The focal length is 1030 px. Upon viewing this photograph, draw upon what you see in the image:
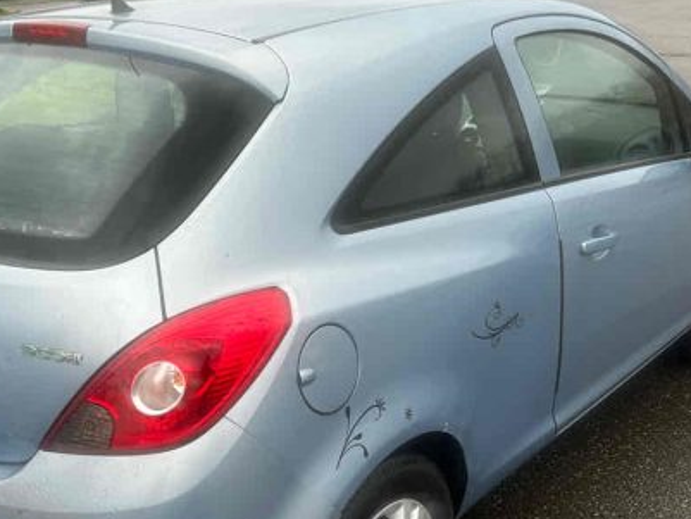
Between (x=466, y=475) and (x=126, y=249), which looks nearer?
(x=126, y=249)

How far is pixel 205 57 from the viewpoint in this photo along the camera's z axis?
222 cm

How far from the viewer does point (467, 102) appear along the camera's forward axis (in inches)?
104

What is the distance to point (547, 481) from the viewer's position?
11.4ft

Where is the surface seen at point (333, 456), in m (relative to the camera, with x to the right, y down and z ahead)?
(-0.02, 0.39, 2.06)

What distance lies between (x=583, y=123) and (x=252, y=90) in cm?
134

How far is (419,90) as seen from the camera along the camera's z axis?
8.17ft

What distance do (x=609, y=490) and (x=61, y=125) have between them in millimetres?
2161

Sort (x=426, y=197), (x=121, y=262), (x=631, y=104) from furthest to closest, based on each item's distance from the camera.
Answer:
1. (x=631, y=104)
2. (x=426, y=197)
3. (x=121, y=262)

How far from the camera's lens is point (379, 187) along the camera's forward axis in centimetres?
231

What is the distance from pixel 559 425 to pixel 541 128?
849 millimetres

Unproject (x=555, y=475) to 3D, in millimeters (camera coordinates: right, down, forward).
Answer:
(715, 734, 3523)

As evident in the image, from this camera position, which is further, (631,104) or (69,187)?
(631,104)

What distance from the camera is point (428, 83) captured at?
99.4 inches

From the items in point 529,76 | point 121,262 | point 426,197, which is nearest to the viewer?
point 121,262

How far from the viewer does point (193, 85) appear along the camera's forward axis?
218 centimetres

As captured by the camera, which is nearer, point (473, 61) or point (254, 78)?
point (254, 78)

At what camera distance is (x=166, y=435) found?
1886mm

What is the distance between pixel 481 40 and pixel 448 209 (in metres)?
0.56

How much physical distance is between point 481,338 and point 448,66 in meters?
0.69

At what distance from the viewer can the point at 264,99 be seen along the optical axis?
217cm

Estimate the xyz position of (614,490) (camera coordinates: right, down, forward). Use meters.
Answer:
(0.89, 0.77, 3.43)

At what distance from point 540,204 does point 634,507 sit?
1.18 meters
